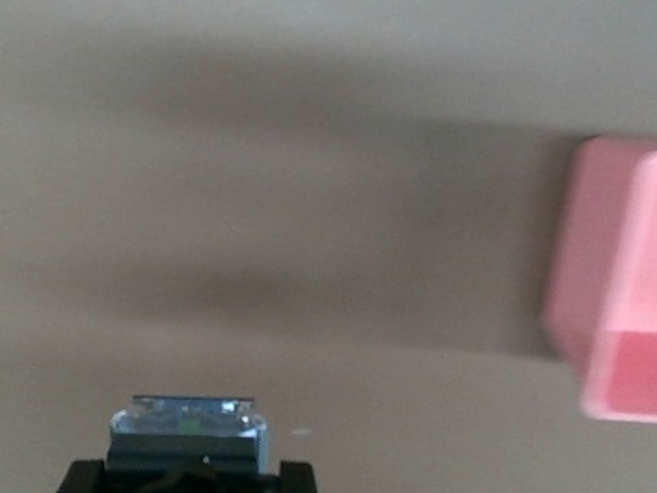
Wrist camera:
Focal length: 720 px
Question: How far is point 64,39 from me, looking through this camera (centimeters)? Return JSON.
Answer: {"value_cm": 30.0}

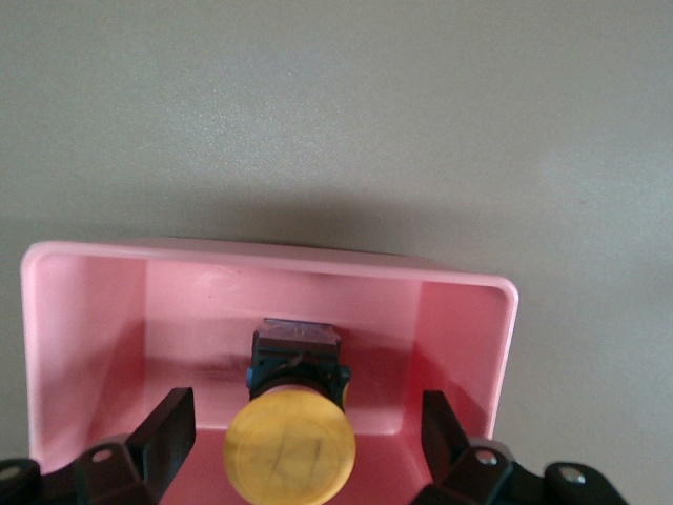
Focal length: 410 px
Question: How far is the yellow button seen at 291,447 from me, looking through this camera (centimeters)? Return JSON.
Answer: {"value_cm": 11.5}

